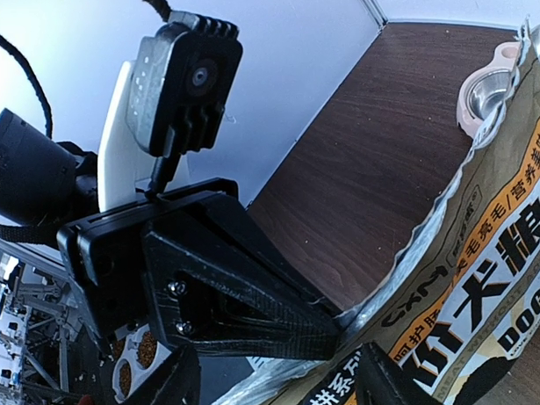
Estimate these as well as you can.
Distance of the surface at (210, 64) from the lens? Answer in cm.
10.0 cm
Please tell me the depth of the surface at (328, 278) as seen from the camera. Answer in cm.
46.3 cm
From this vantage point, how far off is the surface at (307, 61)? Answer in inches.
25.9 in
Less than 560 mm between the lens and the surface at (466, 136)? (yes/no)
yes
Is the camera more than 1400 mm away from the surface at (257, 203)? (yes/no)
no
